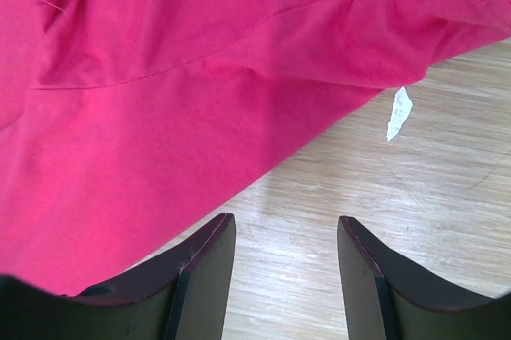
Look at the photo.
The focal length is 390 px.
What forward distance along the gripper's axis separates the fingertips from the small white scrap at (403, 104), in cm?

Estimated 8.4 centimetres.

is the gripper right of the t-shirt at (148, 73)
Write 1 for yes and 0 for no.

1

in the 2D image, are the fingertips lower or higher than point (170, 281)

In the 2D image, the fingertips appear higher than point (170, 281).

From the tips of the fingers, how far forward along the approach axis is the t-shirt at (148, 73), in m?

0.099 metres.

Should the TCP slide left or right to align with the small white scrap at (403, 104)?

Looks like right.

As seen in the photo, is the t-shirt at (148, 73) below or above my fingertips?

In the photo, the t-shirt at (148, 73) is above the fingertips.

